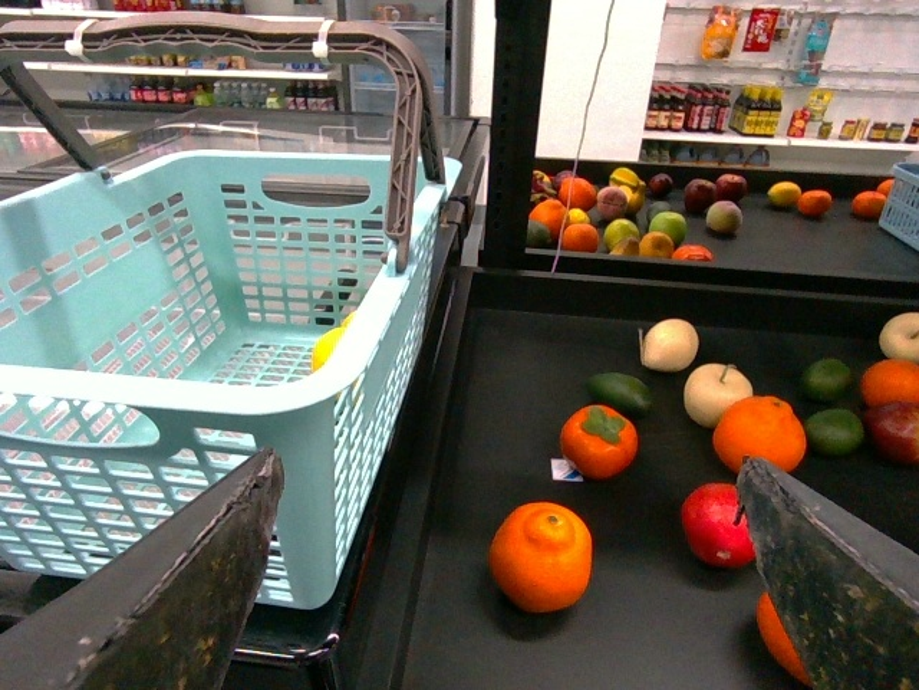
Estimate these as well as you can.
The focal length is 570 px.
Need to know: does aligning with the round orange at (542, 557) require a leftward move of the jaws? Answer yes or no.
no

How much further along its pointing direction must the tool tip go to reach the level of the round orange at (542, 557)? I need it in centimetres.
about 25.2 cm

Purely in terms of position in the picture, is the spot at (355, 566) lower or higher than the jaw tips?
lower

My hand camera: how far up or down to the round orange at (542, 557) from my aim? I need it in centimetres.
32.1 cm down

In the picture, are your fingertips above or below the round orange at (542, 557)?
above

